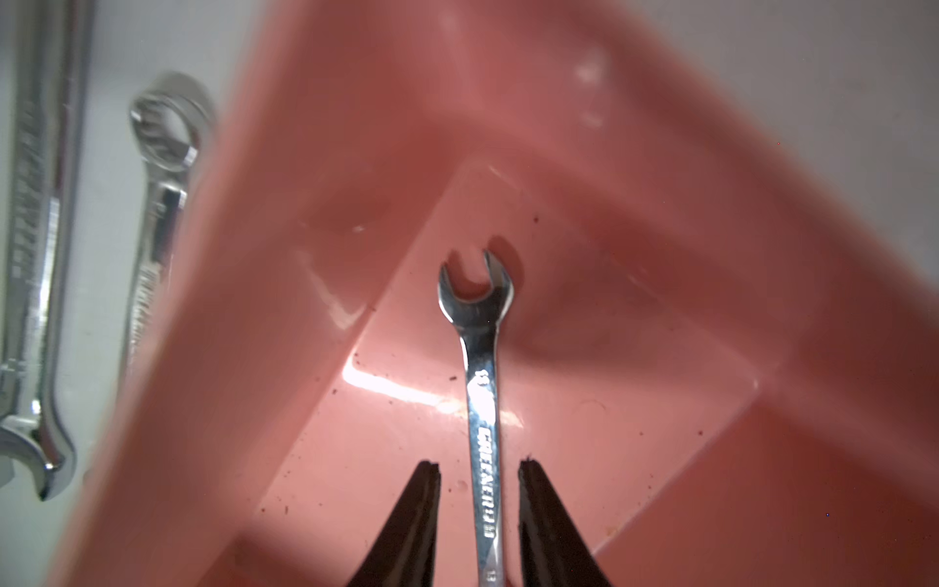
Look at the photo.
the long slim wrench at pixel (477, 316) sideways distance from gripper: 0.1 in right
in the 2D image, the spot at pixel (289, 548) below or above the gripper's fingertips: below
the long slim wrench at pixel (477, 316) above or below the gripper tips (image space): above
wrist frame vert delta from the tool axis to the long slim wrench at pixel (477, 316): 1.1 in up
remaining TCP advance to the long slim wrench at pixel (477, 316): 1.6 in
